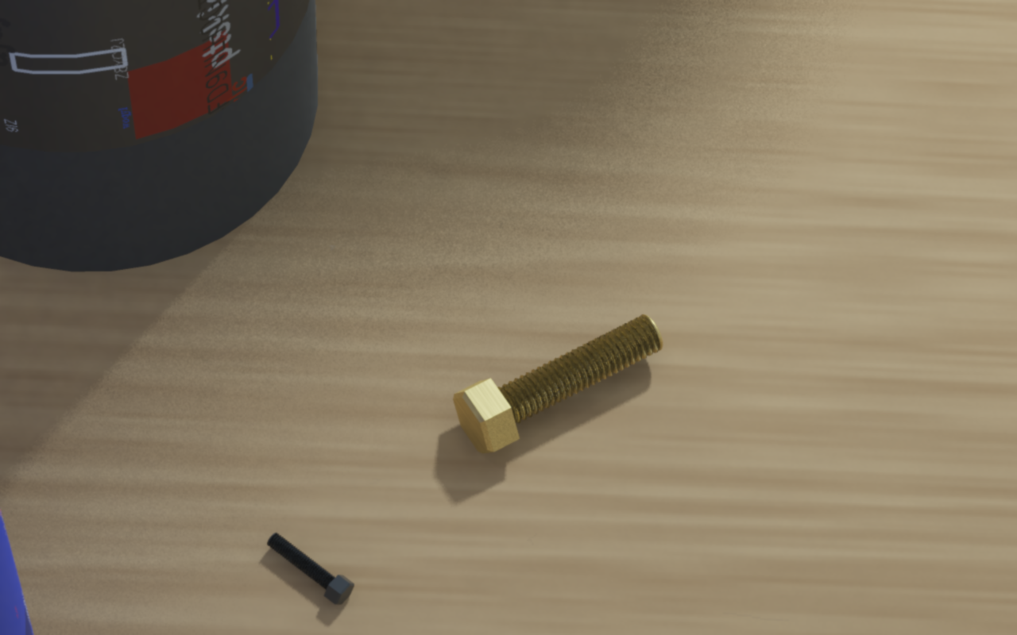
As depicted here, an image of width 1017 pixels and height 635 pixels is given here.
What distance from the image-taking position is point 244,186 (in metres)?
0.499

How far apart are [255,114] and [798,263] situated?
0.365 feet

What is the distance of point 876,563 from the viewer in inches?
18.67

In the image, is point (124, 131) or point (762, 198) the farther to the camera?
point (762, 198)

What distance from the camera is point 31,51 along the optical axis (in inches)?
17.38

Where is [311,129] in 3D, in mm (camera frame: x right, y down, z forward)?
(-40, -38, 520)

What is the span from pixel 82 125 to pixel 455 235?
0.084m

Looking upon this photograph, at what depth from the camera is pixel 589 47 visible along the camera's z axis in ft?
1.756

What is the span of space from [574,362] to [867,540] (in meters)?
0.064

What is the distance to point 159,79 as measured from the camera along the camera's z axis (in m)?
0.455

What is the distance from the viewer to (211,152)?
481 mm

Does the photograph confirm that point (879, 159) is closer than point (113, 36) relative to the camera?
No

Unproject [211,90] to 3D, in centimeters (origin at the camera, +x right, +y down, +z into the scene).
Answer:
(-5.4, -4.1, 46.6)

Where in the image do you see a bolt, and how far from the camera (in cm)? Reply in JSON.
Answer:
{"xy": [551, 383], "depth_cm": 48.1}

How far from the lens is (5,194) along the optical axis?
48.1 cm

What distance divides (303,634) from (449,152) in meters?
0.110

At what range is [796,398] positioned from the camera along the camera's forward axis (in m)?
0.492

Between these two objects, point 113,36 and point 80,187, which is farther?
point 80,187
